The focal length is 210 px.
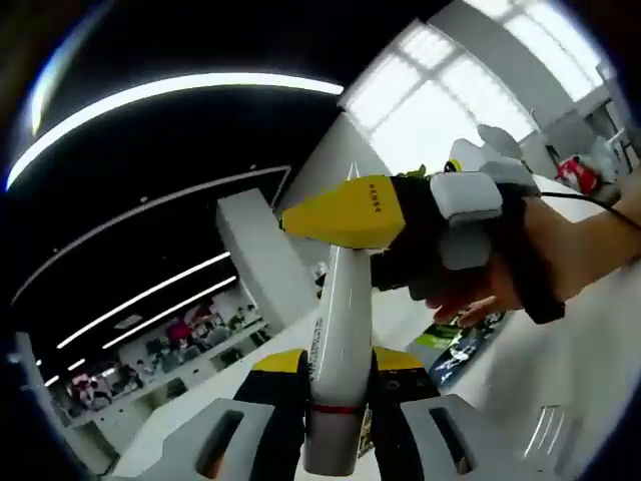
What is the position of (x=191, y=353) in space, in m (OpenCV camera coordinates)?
(-2.587, 1.881, 3.018)

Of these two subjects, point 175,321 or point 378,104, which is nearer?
point 378,104

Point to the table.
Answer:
(571, 370)

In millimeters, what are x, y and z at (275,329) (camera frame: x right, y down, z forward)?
(-799, 1127, 2914)

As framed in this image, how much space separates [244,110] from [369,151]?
1.568 m

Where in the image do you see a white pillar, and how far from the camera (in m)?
[256,261], 2.761 m

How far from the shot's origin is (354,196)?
88mm

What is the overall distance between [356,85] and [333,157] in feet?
3.667

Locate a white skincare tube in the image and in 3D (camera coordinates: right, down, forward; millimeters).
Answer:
[337, 341], at (3, 39, 87)

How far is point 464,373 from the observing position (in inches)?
5.98

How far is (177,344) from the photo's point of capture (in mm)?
3381

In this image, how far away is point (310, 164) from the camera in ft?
10.446

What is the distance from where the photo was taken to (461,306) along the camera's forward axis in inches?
5.14

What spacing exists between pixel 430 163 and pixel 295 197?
247.2 cm

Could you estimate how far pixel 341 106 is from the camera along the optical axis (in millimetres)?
2391

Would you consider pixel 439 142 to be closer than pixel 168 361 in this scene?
Yes

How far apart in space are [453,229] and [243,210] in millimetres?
3175

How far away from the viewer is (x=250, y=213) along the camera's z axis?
2946mm

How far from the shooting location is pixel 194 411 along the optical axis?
374mm

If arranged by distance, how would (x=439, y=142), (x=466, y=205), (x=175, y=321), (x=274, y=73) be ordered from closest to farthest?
(x=466, y=205)
(x=274, y=73)
(x=439, y=142)
(x=175, y=321)
